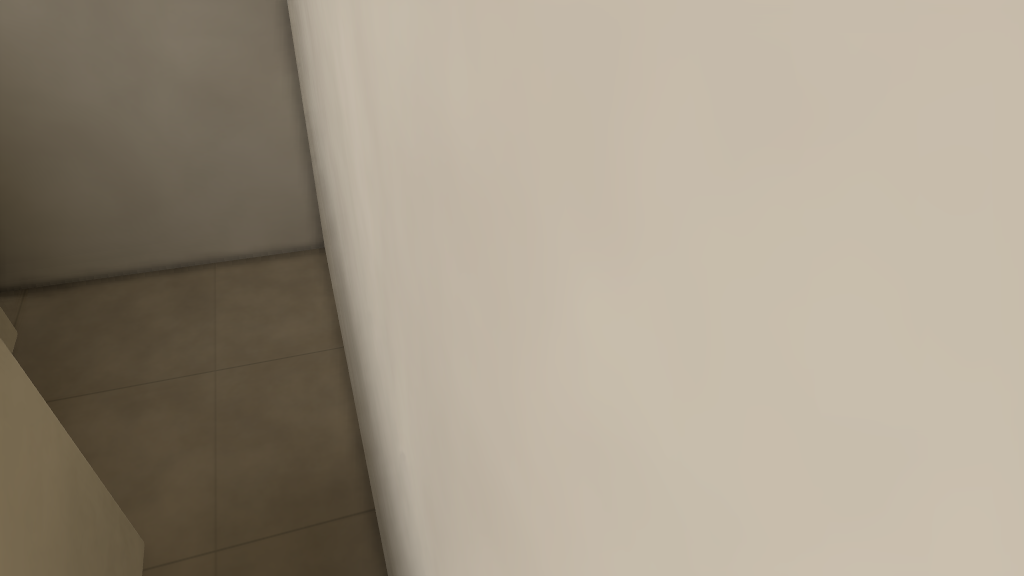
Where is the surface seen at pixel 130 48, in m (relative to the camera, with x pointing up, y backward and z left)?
(0.509, -1.321, 0.810)

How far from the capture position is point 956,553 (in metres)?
0.039

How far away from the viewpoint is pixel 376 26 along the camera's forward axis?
22.7cm

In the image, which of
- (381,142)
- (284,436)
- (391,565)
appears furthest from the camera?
(284,436)

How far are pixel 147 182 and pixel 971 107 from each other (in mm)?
1772

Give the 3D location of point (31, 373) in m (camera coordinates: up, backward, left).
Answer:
(-0.196, -1.425, 1.101)

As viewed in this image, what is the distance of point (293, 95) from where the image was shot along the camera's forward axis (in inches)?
59.08

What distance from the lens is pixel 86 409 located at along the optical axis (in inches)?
53.89

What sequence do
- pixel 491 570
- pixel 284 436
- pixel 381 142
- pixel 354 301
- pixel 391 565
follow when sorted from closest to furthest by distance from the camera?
pixel 491 570 < pixel 381 142 < pixel 354 301 < pixel 391 565 < pixel 284 436

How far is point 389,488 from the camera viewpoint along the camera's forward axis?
0.641 m

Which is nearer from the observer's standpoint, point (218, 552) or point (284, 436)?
point (218, 552)

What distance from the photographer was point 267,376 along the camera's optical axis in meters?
1.476

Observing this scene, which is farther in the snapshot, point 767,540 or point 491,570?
point 491,570

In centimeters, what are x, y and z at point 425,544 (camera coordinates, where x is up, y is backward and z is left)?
(-15.3, -37.0, 5.2)

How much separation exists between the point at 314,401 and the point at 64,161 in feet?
2.615

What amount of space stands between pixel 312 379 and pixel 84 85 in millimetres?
804

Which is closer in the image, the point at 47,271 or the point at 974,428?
the point at 974,428

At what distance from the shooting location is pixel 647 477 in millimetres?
78

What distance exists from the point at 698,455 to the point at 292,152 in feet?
5.511

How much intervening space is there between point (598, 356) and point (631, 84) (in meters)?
0.037

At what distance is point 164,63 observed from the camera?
136.2 centimetres

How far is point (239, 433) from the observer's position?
1358 mm

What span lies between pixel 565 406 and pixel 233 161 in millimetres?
1658
